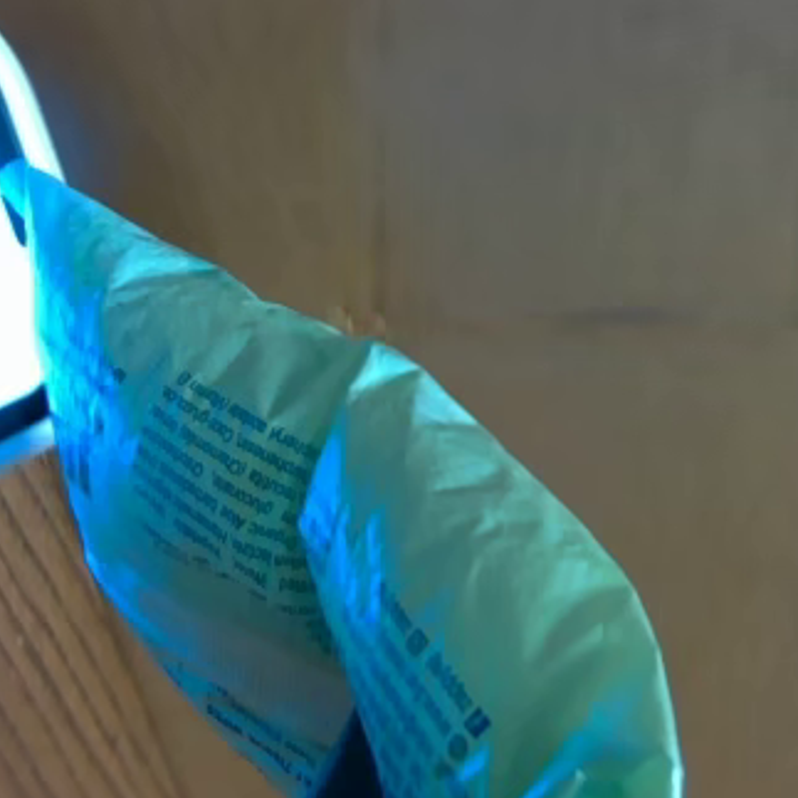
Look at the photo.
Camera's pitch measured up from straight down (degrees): 67°
